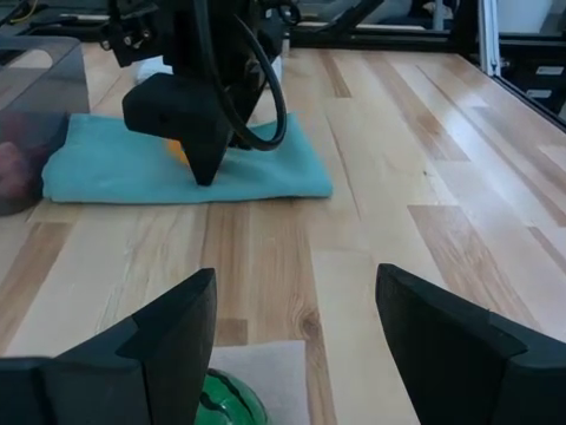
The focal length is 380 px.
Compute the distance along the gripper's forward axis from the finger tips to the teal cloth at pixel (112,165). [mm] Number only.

221

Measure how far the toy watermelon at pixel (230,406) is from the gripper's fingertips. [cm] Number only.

4.8

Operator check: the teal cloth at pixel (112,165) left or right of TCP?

left

